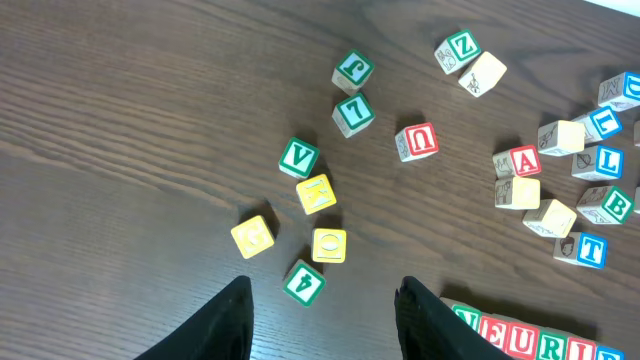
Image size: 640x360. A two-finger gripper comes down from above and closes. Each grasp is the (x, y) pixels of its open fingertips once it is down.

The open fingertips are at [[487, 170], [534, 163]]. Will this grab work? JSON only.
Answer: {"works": true}

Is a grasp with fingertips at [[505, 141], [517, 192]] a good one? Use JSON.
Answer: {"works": false, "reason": "finger_hits_object"}

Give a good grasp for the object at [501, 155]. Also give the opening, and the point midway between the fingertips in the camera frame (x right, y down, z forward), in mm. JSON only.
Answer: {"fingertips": [[476, 183], [545, 178]], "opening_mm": 82, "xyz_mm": [205, 0, 350]}

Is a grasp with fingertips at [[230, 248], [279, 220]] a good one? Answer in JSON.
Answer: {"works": true}

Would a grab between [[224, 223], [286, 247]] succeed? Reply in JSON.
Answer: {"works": true}

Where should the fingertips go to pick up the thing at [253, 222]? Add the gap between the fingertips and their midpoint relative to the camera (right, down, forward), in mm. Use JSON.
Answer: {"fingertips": [[231, 248], [280, 222]], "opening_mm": 52, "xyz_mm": [-64, 53, 315]}

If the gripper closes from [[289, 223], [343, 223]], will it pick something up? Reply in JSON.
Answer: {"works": false, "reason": "blocked"}

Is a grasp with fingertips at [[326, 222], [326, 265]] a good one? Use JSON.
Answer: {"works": true}

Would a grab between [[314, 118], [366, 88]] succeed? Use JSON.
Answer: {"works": false, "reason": "blocked"}

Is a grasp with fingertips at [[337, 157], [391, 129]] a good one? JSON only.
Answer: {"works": false, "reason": "slips"}

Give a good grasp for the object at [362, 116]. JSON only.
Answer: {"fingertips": [[311, 113], [388, 124]]}

